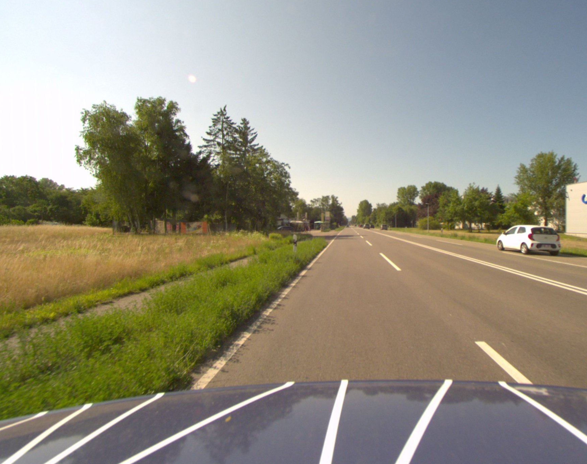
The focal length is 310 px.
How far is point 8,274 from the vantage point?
8.85 meters

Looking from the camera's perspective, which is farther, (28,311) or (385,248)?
(385,248)

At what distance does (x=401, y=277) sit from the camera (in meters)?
8.88

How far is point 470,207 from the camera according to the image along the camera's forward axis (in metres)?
45.8

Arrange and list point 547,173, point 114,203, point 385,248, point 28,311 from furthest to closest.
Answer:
point 547,173, point 114,203, point 385,248, point 28,311

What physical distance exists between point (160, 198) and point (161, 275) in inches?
1275

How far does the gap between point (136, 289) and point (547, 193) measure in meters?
77.8

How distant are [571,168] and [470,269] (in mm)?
68002

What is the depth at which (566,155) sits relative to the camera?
56.3 meters

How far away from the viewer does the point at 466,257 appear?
42.4 feet

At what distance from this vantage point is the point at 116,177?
4042 cm

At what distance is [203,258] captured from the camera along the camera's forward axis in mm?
14974

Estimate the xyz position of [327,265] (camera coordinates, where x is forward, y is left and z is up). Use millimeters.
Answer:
(12414, -1469, -1352)

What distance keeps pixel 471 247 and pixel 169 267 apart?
1724 cm

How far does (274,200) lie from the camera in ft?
137

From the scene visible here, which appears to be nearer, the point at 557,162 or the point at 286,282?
the point at 286,282

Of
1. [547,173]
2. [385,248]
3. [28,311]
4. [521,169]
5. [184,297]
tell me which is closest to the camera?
[184,297]

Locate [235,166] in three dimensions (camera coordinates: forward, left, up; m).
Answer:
(37.82, 6.32, 7.69)

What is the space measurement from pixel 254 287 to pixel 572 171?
7968 centimetres

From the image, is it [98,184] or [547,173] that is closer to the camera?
[98,184]

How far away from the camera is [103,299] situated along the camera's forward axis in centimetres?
788

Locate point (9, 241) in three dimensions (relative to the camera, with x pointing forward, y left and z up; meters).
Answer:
(24.77, 18.90, -0.64)

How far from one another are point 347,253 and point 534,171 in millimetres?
68364
